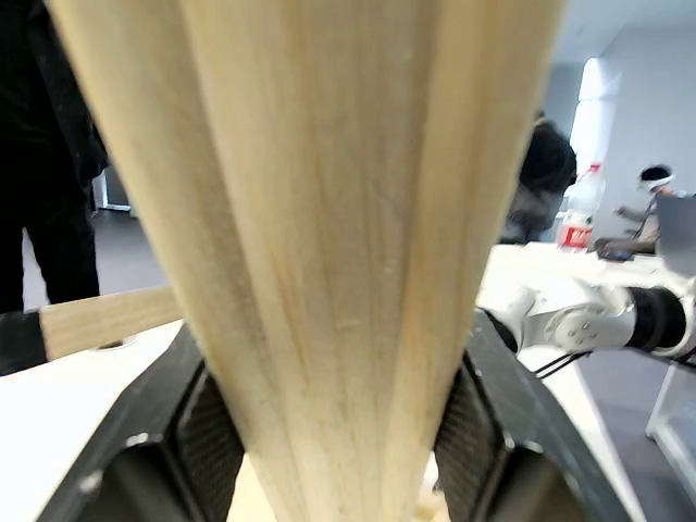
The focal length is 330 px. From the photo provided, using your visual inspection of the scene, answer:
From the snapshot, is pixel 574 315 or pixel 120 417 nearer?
pixel 120 417

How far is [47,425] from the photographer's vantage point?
0.29m

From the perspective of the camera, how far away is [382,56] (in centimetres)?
3.2

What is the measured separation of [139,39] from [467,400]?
66mm

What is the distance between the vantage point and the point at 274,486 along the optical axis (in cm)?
7.9

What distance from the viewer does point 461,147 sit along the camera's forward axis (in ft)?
0.12

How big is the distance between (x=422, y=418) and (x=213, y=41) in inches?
2.56

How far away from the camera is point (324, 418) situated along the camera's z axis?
0.06m

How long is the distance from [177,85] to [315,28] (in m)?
0.01

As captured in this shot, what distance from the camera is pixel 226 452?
66 mm

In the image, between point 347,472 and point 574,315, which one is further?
point 574,315

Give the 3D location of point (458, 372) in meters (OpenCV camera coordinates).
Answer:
(0.021, 0.018, 0.062)

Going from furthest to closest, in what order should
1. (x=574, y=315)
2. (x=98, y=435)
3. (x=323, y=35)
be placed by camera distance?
(x=574, y=315) > (x=98, y=435) > (x=323, y=35)

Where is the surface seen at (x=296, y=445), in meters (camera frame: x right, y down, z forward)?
(-0.010, 0.034, 0.067)

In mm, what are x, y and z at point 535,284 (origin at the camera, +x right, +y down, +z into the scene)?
(182, 6, 319)

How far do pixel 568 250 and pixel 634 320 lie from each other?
0.89 metres

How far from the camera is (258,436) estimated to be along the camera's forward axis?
6.7 cm

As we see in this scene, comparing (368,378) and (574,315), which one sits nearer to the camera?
(368,378)

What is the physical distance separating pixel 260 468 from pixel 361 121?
0.250 ft

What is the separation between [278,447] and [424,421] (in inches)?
1.19

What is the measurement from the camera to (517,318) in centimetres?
27.6

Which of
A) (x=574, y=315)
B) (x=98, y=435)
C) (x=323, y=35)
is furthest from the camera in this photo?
(x=574, y=315)

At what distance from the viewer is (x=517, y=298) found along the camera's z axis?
0.945 feet
